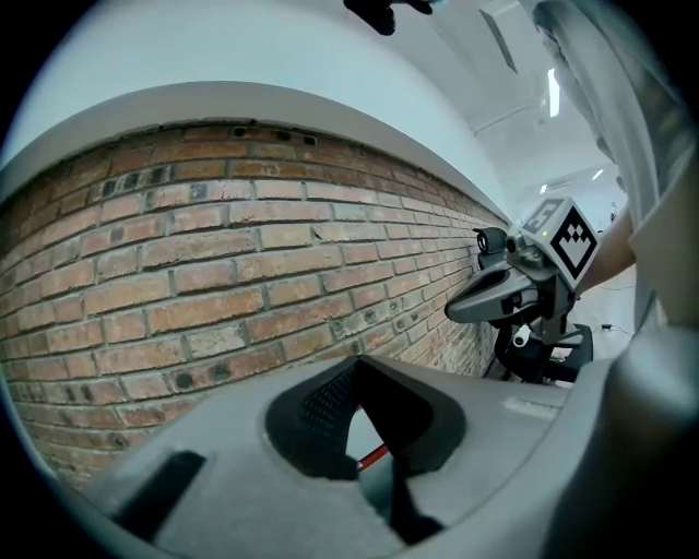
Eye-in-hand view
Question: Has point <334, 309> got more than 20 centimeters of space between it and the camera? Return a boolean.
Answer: true

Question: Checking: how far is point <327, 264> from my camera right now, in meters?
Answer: I'd say 0.381 meters.

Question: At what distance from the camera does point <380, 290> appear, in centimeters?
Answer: Around 46.4 centimeters.

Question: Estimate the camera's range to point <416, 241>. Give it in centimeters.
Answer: It's 59.0 centimeters away.

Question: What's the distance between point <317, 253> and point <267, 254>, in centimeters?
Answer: I'd say 11.1 centimeters.

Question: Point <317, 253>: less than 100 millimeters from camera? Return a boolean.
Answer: false

